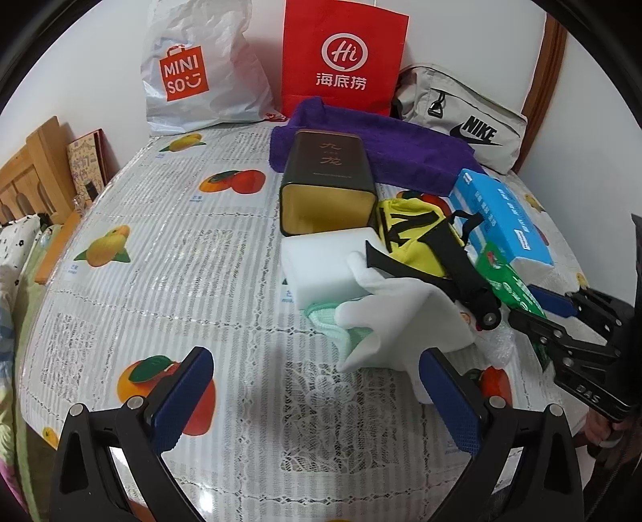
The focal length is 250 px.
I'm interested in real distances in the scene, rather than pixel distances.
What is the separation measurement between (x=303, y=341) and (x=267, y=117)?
1.421 feet

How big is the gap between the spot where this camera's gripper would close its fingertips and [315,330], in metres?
0.047

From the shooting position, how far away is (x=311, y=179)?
0.183 metres

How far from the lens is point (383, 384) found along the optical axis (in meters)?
0.158

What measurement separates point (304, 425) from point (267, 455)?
0.032m

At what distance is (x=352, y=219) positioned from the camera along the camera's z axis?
0.684ft

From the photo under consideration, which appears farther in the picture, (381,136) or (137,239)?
(381,136)

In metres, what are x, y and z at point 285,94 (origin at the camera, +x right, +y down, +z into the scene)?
(-0.061, -0.365, 0.386)

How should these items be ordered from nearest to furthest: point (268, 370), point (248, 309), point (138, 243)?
point (268, 370)
point (248, 309)
point (138, 243)

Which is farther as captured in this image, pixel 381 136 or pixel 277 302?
pixel 381 136

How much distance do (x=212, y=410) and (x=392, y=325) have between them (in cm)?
12.7

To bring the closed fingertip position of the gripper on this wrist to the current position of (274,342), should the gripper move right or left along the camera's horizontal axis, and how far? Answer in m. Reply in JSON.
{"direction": "left", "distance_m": 0.030}

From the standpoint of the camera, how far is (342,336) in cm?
16.0

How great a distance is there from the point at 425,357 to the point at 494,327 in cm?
10.3

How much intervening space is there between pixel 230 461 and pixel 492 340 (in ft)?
0.669

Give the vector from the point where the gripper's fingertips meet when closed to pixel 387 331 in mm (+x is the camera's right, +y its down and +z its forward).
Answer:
(39, -5, 0)

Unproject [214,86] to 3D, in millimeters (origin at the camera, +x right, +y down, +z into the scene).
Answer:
(-168, -315, 284)

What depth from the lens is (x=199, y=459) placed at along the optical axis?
11.4 cm

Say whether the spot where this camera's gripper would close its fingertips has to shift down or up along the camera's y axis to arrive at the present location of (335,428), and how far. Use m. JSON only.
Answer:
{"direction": "down", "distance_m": 0.062}

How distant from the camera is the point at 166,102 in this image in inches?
11.44

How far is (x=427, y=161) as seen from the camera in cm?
35.1

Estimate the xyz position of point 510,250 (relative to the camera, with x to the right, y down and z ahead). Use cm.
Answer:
(18.9, -2.8, 18.5)

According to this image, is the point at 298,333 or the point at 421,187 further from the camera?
the point at 421,187

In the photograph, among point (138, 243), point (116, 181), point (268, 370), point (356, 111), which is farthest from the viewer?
point (356, 111)

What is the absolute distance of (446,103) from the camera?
359 millimetres

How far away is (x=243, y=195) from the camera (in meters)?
0.259

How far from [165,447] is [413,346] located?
0.452 ft
